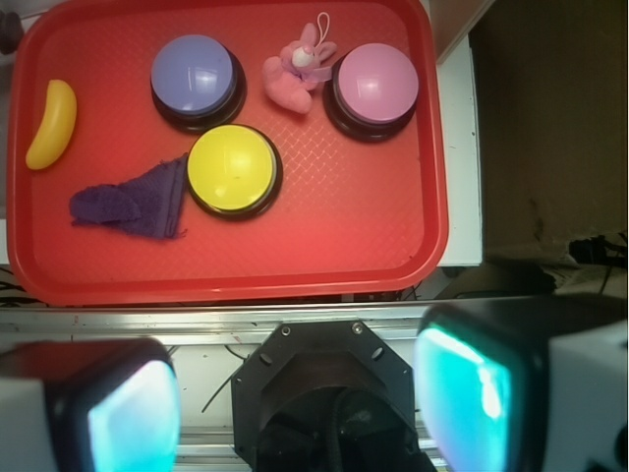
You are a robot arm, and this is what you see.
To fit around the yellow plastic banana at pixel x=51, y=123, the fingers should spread 2.8 centimeters.
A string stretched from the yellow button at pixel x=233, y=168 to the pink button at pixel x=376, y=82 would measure 14.0 centimeters.
